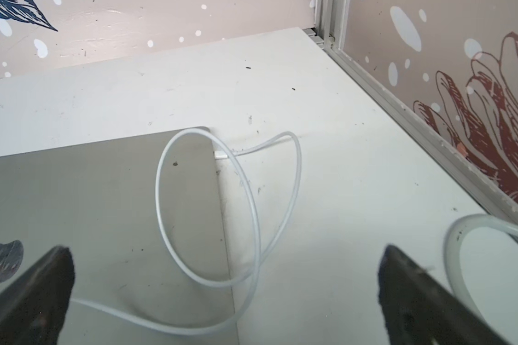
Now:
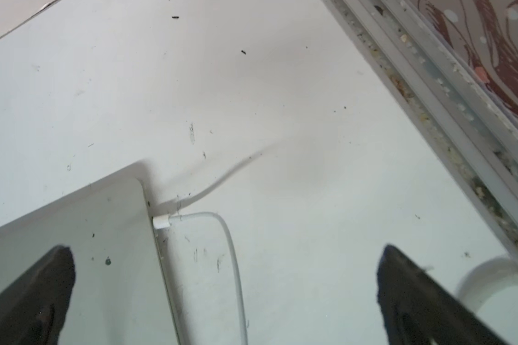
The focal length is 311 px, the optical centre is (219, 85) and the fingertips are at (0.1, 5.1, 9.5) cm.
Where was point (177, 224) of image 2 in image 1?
[230, 160]
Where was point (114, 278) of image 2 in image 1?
[177, 176]
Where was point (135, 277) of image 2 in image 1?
[193, 178]
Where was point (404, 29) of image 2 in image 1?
[408, 121]
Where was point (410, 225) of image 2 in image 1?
[410, 189]
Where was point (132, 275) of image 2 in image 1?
[192, 176]
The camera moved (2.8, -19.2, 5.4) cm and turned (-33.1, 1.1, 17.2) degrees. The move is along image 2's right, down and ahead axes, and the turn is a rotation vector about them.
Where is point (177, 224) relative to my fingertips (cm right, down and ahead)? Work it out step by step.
Same point in image 1: (230, 160)
Lens distortion: small
Without the rotation = (230, 160) rotated by (33.1, -1.1, -17.2) degrees = (218, -29)
Disparity in y = -29 - 224 = -253 px
Pixels from centre = -29 - 85 = -114 px
Depth = (focal length * move down - pixels from centre * move ahead) / disparity = (311 * (-19.2) - (-114) * 5.4) / (-253) = (-5971.2 - (-615.6)) / (-253) = -5355.6 / (-253) = 21.2 cm
Right of the camera ~ -2.9 cm
Down from the camera ~ 8.8 cm
From the fingertips = (right, down, depth) - fingertips = (-2.9, 8.8, 21.2) - (0.1, 5.1, 9.5) = (-3.0, 3.7, 11.7) cm
If I closed now, would that point be between the fingertips? no
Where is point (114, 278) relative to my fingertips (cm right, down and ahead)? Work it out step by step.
Same point in image 1: (177, 176)
Lens distortion: small
Without the rotation = (177, 176) rotated by (33.1, -1.1, -17.2) degrees = (172, 3)
Disparity in y = 3 - 278 = -275 px
Pixels from centre = 3 - 85 = -82 px
Depth = (focal length * move down - pixels from centre * move ahead) / disparity = (311 * (-19.2) - (-82) * 5.4) / (-275) = (-5971.2 - (-442.8)) / (-275) = -5528.4 / (-275) = 20.1 cm
Right of the camera ~ -6.8 cm
Down from the camera ~ 11.7 cm
From the fingertips = (right, down, depth) - fingertips = (-6.8, 11.7, 20.1) - (0.1, 5.1, 9.5) = (-6.9, 6.6, 10.6) cm
If I closed now, would that point be between the fingertips? no
